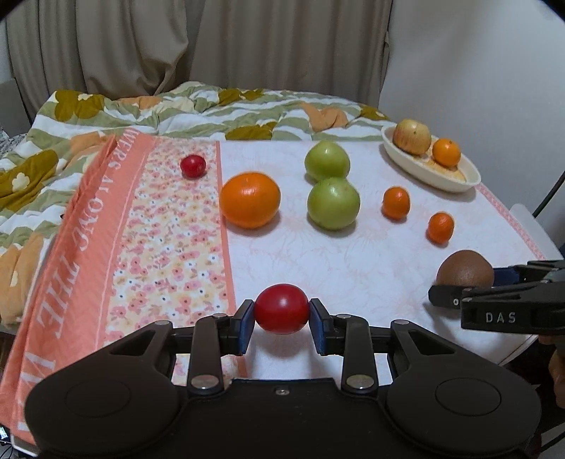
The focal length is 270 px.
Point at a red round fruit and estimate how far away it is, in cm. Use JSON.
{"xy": [281, 309], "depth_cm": 14.0}
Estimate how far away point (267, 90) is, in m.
1.150
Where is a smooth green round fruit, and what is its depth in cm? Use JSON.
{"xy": [334, 203], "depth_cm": 23.9}
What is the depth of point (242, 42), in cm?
107.3
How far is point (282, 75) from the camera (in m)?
1.253
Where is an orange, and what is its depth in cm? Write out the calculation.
Pixel: (250, 198)
Edge pixels: (219, 200), (280, 200)
Size in pixels = 280 - 219 = 61 px
Real size ≈ 5.7 cm
Distance = focal length · real size / size in pixels = 270 · 5.7 / 61 = 25.2 cm
